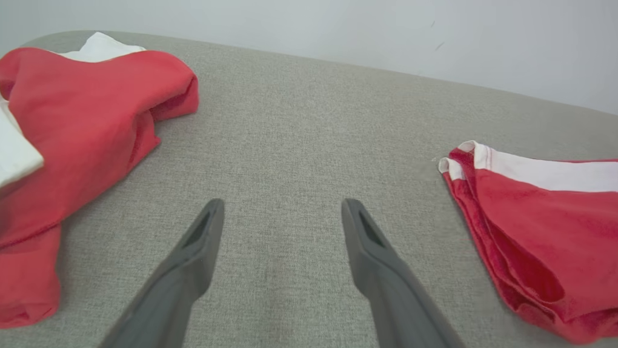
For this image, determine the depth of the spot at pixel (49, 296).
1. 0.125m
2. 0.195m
1
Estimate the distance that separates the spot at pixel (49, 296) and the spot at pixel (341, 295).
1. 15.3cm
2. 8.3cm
1
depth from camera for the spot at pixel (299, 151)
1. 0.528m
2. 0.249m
2
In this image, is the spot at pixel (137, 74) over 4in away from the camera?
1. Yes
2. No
1
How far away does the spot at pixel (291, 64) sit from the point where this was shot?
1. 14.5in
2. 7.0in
1
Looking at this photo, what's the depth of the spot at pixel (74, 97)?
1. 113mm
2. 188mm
2
